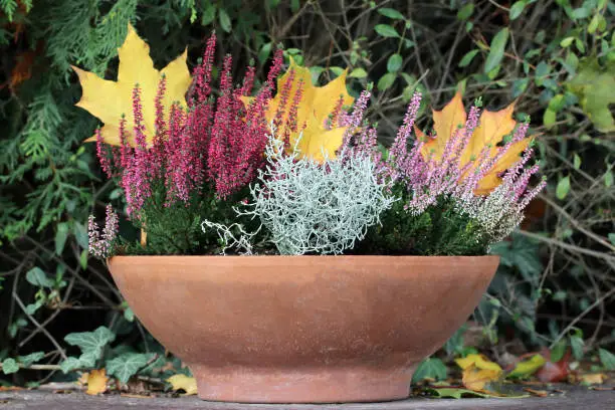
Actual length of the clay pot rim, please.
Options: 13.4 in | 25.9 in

13.4 in

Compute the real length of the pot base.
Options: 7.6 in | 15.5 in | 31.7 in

7.6 in

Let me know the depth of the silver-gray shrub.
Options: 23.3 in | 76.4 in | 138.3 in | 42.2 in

42.2 in

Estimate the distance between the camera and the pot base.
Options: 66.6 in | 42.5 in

42.5 in

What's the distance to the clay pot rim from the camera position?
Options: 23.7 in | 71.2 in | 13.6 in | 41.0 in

41.0 in

